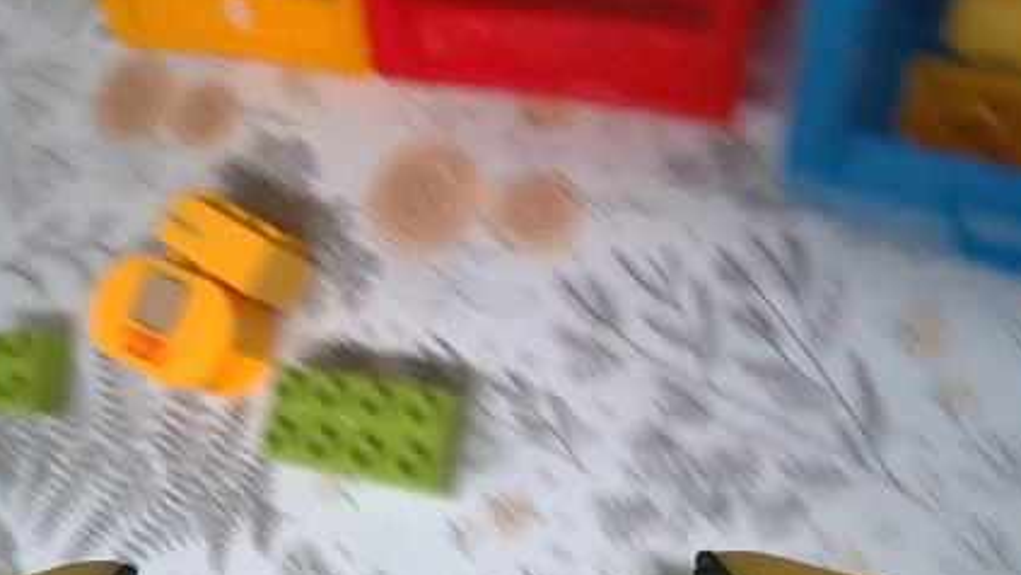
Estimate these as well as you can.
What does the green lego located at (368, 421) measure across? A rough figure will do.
3 centimeters
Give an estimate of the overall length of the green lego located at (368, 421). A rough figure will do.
6 centimeters
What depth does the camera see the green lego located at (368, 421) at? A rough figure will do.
30 centimeters
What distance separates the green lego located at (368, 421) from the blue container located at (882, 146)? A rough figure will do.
17 centimeters
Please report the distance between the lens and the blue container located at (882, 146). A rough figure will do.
22 centimeters
